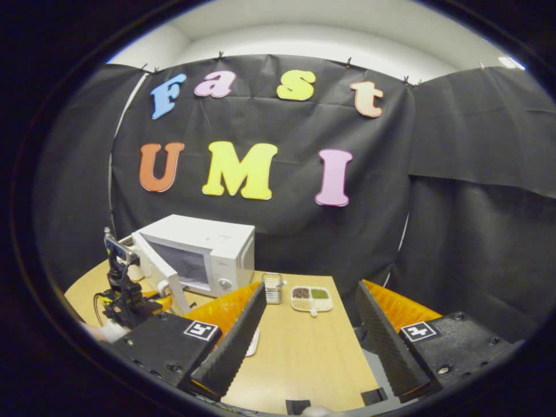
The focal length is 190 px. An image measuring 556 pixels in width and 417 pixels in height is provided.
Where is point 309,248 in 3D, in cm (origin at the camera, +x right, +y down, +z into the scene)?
(16.3, 23.8, 94.8)

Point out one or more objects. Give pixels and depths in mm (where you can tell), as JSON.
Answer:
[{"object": "rack", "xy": [273, 288], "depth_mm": 645}, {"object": "microwave", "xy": [211, 247], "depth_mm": 555}, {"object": "door", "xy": [156, 272]}]

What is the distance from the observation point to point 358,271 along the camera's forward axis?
3.091 feet

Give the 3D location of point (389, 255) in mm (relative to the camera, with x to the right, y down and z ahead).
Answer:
(637, 309, 902)

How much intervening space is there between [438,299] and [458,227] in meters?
0.38

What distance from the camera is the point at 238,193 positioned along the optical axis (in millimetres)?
942

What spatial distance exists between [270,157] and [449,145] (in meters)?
0.89

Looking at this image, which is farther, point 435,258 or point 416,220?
point 416,220

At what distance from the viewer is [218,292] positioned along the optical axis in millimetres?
539

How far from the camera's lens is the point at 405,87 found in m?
0.72

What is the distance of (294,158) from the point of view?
2.942ft

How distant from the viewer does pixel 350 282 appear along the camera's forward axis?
37.77 inches

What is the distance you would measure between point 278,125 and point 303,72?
431 millimetres

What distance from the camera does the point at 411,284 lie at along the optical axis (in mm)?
700

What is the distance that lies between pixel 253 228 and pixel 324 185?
0.41 m

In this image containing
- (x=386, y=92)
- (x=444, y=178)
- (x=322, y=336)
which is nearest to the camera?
(x=322, y=336)

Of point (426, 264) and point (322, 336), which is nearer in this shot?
point (322, 336)

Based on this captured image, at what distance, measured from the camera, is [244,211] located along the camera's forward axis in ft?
3.11
